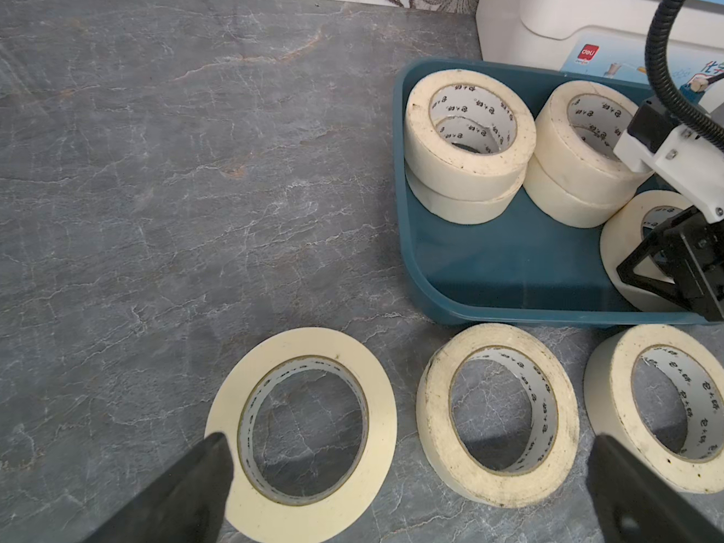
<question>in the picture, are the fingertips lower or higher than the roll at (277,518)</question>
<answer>higher</answer>
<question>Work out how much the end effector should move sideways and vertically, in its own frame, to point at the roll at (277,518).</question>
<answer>left by 0.072 meters, then down by 0.134 meters</answer>
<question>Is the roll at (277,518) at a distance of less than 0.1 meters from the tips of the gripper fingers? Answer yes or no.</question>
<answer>no</answer>
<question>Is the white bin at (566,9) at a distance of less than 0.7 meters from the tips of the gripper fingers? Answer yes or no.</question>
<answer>yes</answer>
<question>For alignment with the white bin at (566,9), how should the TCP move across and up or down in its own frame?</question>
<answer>right by 0.143 meters, then up by 0.117 meters</answer>
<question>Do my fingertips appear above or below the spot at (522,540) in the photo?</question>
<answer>above</answer>
